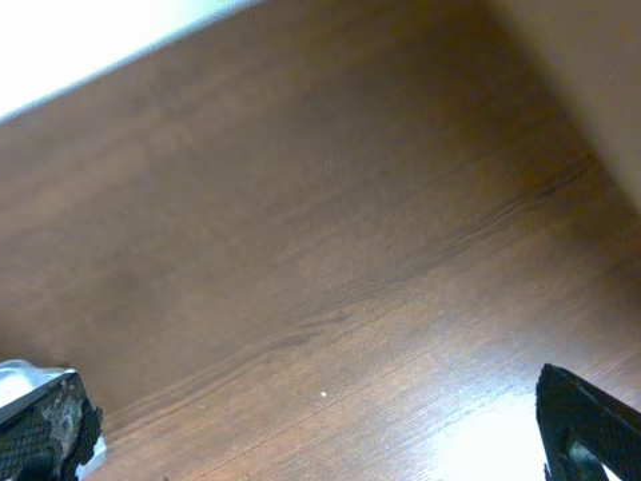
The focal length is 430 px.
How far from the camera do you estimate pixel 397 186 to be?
0.532m

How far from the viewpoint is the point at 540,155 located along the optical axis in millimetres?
553

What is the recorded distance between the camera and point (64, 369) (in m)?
0.459

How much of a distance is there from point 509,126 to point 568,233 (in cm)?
15.0

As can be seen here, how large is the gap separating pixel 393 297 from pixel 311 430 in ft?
0.561

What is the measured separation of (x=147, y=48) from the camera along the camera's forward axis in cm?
55.1

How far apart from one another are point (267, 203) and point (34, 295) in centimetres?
28.9

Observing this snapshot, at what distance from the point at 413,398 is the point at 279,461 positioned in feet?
0.518

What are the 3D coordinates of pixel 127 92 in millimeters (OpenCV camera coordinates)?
(-248, -189, 539)

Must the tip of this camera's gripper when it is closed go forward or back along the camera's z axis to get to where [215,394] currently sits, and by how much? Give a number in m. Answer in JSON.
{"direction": "forward", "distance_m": 0.370}

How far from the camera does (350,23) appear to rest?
582 millimetres

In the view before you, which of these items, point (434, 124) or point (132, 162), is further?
point (434, 124)

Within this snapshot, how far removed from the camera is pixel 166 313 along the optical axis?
0.481 metres

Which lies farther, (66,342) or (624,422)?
(66,342)

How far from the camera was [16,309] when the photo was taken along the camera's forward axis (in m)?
0.470

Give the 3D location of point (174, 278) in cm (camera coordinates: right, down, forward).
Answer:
(-16.9, 4.4, 49.0)

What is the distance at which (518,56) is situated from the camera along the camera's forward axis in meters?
0.585

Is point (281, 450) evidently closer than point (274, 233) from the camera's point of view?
Yes

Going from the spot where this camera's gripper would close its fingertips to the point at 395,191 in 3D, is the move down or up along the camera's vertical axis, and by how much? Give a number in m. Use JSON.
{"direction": "up", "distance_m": 0.094}

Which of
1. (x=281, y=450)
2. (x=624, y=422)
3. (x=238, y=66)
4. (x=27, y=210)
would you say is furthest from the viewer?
(x=238, y=66)

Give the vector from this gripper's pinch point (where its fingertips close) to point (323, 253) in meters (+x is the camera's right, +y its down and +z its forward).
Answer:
(0.009, -0.020, 0.413)

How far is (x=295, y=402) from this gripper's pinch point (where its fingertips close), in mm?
401

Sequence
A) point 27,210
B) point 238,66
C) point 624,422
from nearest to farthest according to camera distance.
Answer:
point 624,422 → point 27,210 → point 238,66

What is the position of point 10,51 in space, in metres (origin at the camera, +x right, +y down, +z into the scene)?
(-0.337, -0.205, 0.446)

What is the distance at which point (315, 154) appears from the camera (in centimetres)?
53.6

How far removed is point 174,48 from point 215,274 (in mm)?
307

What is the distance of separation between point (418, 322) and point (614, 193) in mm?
296
